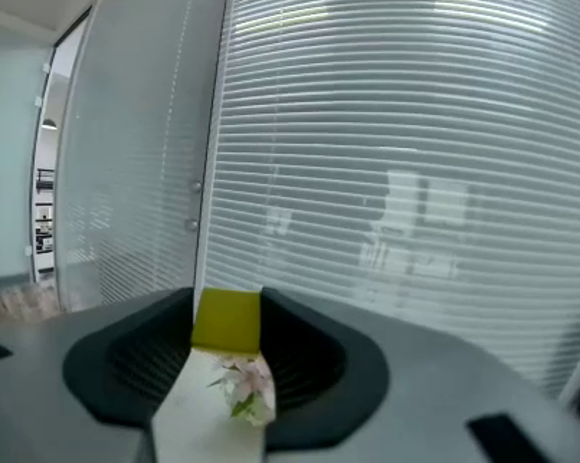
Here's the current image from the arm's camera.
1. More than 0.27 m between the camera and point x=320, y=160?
Yes
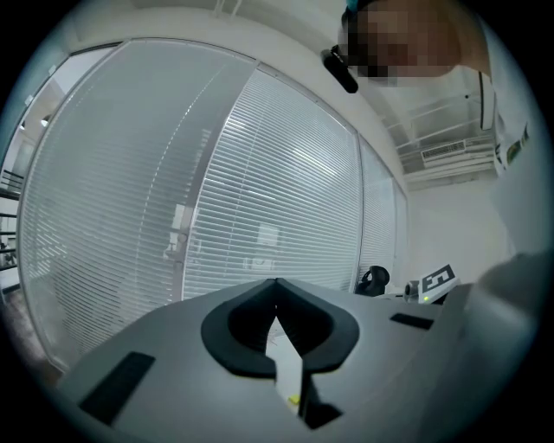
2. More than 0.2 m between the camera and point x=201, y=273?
Yes
